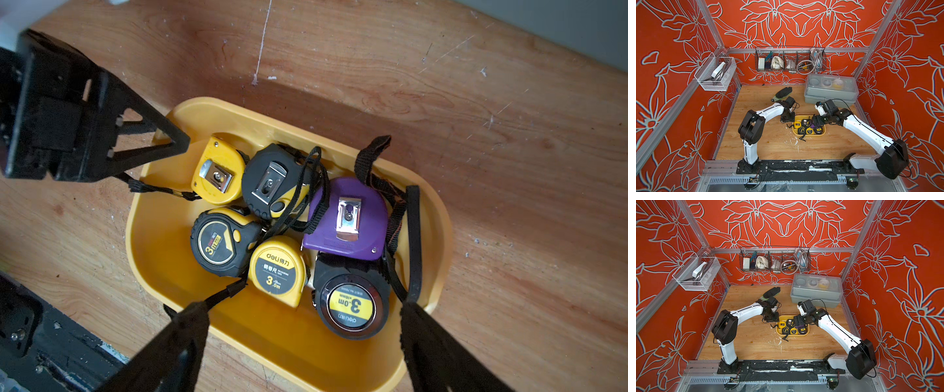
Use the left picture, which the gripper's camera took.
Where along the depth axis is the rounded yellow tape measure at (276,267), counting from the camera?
about 188mm
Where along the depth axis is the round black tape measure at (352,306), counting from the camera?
about 164mm
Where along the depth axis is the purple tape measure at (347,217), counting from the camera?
about 169mm
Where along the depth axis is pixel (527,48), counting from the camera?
about 193mm
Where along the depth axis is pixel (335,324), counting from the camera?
about 168mm
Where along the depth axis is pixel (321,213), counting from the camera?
about 173mm
